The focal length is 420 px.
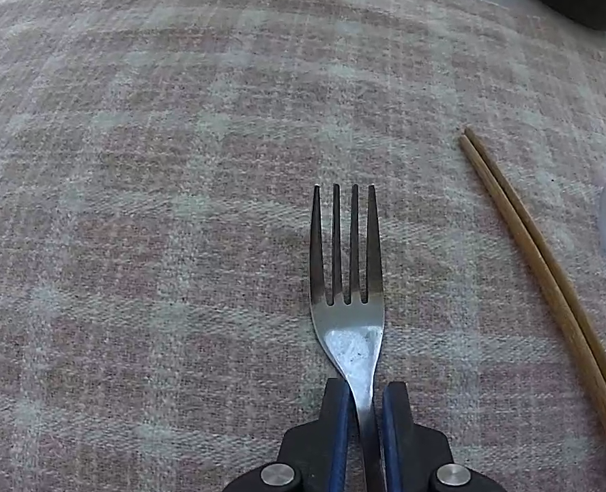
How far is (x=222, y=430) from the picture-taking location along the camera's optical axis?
0.116 meters

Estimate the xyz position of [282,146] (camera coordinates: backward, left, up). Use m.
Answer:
(-0.158, 0.008, 0.038)

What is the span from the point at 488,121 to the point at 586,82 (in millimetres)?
106

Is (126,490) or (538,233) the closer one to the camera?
(126,490)

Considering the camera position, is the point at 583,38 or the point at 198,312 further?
the point at 583,38

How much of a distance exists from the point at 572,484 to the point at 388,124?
0.528ft

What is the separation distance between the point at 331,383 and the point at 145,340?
0.060 meters

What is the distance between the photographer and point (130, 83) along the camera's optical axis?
168mm

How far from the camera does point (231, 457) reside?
0.369ft

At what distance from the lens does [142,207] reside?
0.470 ft

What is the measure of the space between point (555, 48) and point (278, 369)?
0.836 feet

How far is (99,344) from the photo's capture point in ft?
0.403

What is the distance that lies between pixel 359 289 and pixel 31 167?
0.142 m

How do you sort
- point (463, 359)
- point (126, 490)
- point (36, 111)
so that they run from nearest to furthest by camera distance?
point (126, 490) → point (463, 359) → point (36, 111)

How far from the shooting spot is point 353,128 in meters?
0.165

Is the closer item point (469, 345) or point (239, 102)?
point (469, 345)

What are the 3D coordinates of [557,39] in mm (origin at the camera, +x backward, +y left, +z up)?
(-220, -163, 146)

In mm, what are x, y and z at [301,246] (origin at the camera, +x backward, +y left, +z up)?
(-142, 0, 0)

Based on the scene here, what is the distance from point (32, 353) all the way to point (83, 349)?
2.1 centimetres

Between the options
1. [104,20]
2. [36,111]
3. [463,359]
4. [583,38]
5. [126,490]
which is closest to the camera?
[126,490]

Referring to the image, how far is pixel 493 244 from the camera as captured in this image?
14.9cm

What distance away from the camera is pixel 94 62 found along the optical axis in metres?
0.173

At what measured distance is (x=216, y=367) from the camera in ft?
0.405
